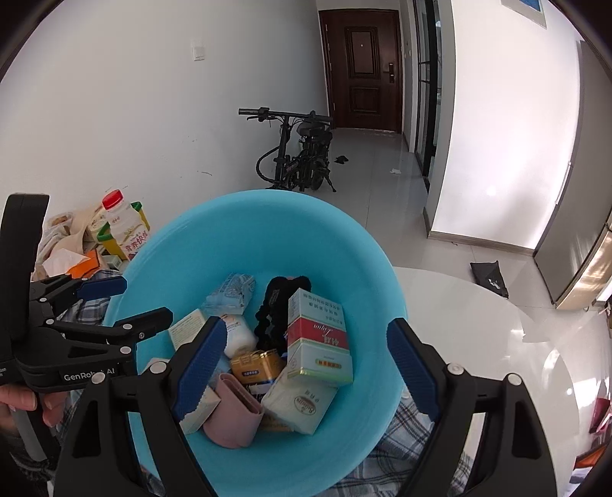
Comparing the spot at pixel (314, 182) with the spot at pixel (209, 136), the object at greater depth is the spot at pixel (314, 182).
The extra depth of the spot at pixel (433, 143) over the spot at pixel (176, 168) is 1.0 m.
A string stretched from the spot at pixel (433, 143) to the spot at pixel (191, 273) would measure 2.4 m.
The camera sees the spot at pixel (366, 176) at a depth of 2.2 m.
